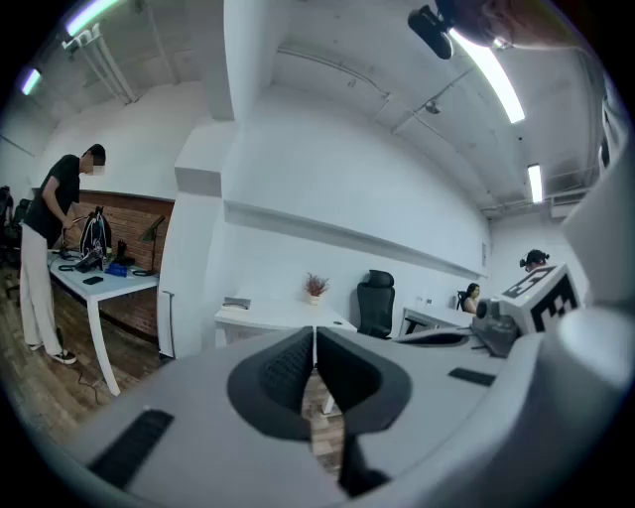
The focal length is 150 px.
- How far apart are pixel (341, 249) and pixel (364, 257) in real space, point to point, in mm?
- 288 millimeters
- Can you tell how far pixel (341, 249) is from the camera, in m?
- 1.495 meters
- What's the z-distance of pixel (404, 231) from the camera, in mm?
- 1565 millimeters
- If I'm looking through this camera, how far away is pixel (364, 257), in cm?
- 157.3 centimeters
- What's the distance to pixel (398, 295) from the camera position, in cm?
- 170.5 centimeters
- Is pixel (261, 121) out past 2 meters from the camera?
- Nope
